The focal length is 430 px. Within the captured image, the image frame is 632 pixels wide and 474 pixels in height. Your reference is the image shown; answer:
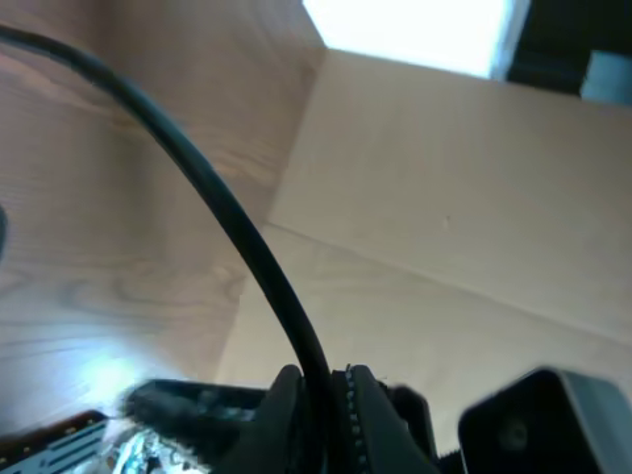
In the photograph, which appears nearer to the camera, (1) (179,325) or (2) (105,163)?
(2) (105,163)

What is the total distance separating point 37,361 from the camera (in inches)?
19.27

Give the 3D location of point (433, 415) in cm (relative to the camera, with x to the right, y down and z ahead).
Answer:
(22.7, 34.4, 81.5)

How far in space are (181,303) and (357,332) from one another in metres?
0.354

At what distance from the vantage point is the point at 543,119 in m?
0.785

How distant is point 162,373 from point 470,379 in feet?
1.850

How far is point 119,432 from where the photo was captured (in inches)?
25.87

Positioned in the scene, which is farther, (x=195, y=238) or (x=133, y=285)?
(x=195, y=238)

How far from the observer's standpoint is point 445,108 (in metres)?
0.842

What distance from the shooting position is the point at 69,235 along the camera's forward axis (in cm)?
47.6

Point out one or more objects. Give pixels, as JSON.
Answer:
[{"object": "black cable", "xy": [212, 198]}]

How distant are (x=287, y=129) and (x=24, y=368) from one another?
615 mm

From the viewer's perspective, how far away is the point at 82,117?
17.43 inches

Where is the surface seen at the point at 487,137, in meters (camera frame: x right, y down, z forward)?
(0.331, -0.192, 0.814)

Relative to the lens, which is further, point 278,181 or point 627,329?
point 278,181

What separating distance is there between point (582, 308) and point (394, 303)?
13.31 inches

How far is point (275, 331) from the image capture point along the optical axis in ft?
3.037

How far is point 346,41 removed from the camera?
87.8 centimetres
